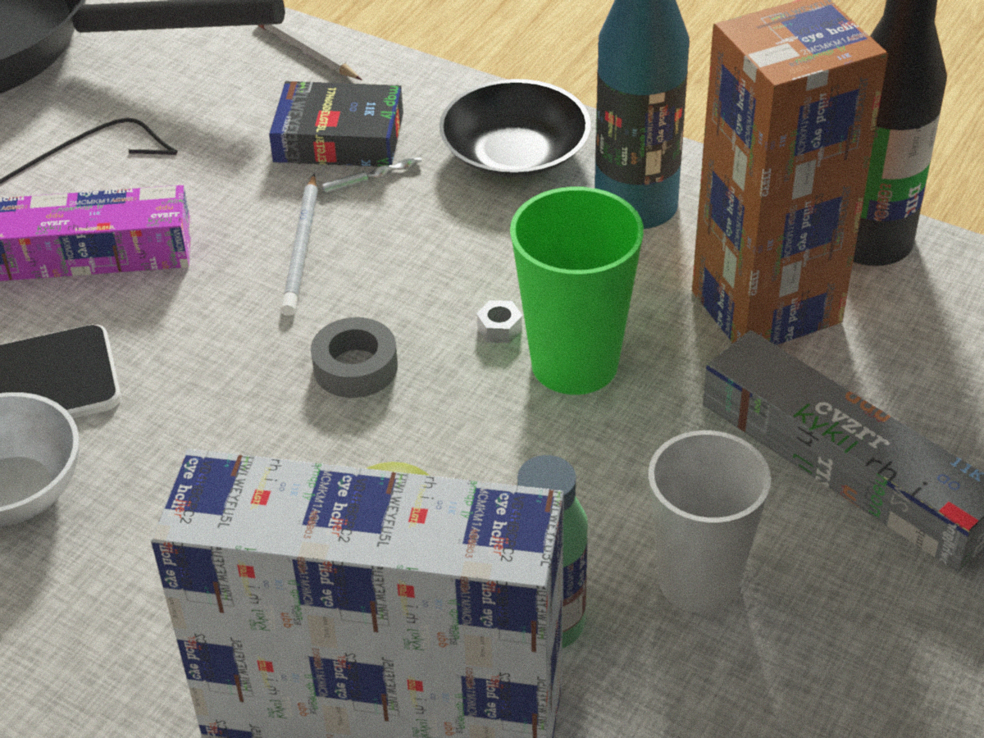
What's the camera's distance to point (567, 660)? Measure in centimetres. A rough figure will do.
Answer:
Around 94cm
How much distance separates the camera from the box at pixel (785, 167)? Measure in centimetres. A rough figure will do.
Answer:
Around 100cm
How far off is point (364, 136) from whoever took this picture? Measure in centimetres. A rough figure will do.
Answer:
Around 123cm
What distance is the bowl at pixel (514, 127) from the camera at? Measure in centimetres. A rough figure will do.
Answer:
Around 127cm
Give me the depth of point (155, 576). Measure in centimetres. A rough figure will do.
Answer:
Around 99cm
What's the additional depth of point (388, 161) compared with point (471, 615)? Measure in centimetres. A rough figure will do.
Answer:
Around 45cm
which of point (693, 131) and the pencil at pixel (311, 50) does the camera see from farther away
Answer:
Point (693, 131)
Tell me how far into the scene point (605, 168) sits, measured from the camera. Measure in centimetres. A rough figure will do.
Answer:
Around 117cm
